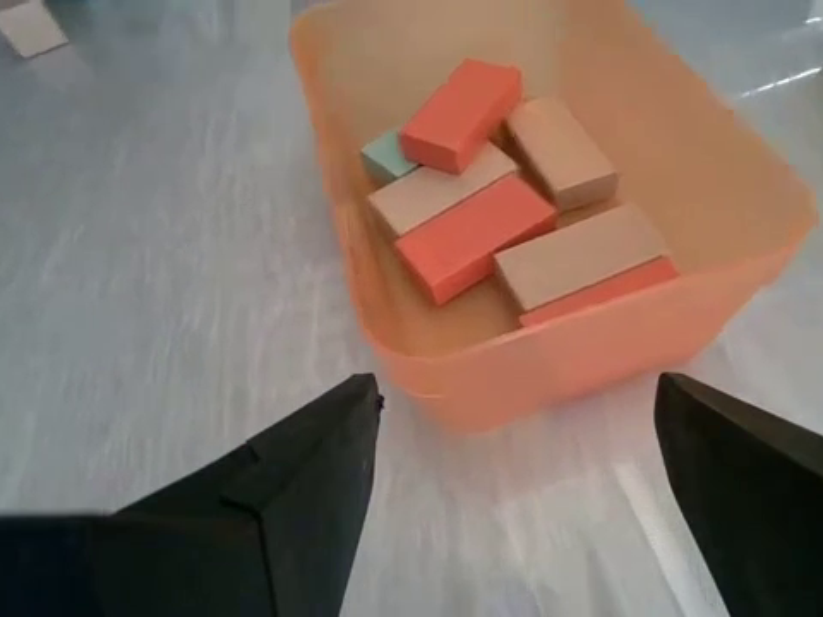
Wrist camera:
[INFO] the orange plastic tray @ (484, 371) separation from fingertips (cm): 3.6
